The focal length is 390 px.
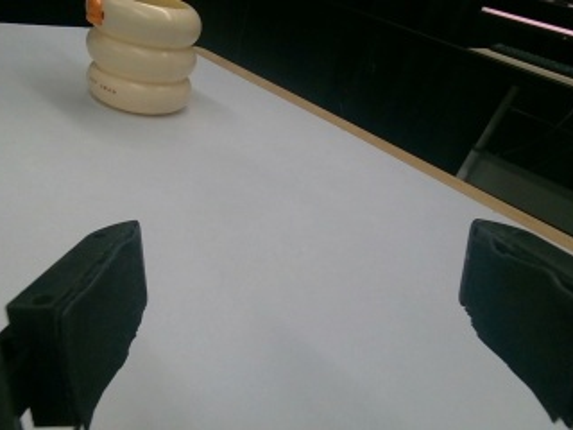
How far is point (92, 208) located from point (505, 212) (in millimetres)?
437

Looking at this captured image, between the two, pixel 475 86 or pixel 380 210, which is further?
pixel 475 86

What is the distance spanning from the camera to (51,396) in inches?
2.47

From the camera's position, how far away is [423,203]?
39.0 cm

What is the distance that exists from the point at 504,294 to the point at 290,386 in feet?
0.418

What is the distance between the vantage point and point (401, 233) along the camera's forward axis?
330 mm

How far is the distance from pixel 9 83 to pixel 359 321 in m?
0.380

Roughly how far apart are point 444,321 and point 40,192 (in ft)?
0.897

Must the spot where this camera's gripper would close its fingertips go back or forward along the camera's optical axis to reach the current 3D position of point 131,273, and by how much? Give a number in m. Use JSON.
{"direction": "back", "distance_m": 0.028}

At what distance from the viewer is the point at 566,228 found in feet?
5.050

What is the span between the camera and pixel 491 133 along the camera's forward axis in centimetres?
154.8

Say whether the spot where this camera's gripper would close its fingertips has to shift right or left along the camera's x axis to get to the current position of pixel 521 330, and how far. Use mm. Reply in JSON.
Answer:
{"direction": "right", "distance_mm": 42}

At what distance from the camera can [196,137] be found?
369 millimetres

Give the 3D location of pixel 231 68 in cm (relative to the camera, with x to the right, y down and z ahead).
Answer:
(-9.6, -25.5, 67.6)

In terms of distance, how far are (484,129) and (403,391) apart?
1.579 metres

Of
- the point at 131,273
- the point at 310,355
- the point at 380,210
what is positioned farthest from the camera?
the point at 380,210

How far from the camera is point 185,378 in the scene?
170mm

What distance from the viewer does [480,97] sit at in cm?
153.3

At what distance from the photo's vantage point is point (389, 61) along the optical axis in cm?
157.5

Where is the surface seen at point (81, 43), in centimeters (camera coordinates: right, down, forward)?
(-27.3, -22.8, 50.2)

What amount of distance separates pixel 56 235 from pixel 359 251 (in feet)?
0.659

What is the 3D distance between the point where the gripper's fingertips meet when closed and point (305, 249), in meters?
0.162

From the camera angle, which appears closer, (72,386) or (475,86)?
(72,386)

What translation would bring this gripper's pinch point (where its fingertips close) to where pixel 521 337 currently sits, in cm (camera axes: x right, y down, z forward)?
(4.2, 1.5, -3.6)

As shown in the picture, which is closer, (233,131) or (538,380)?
(538,380)

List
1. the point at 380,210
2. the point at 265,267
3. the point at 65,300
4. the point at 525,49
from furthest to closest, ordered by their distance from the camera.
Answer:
1. the point at 525,49
2. the point at 380,210
3. the point at 265,267
4. the point at 65,300

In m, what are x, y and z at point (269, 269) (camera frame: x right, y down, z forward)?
(-0.011, 0.035, 0.246)
